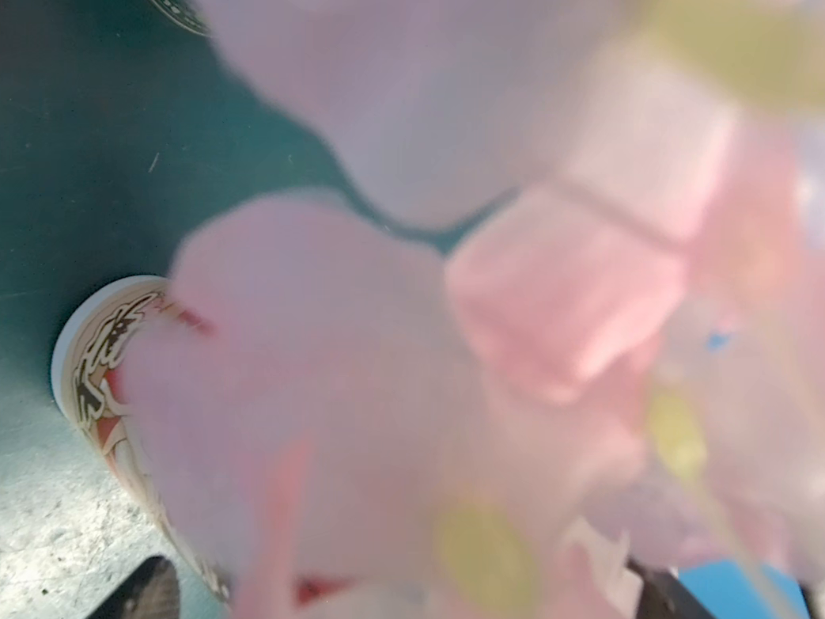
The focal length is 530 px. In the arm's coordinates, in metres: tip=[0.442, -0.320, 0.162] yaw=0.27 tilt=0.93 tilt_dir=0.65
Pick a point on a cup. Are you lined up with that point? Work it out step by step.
Cup: at (102, 370)
Where the gripper would land if it went straight down: (108, 384)
Error right in the image ≈ 0.000 m
Error up in the image ≈ 0.004 m
Image right, in the arm's axes = (cos(yaw), sin(yaw)) = (cos(0.27), sin(0.27)) = (0.964, 0.267)
Image up, in the arm's axes = (-sin(yaw), cos(yaw)) = (-0.267, 0.964)
Move = error right · image right + error up · image up = 0.000 · (0.964, 0.267) + 0.004 · (-0.267, 0.964) = (-0.001, 0.004) m
Target = tip + move = (0.442, -0.320) + (-0.001, 0.004) = (0.441, -0.316) m
Length of the move = √((-0.001)² + 0.004²) = 0.004 m
Lined up (within 0.02 m)? 0.004 < 0.02, so yes
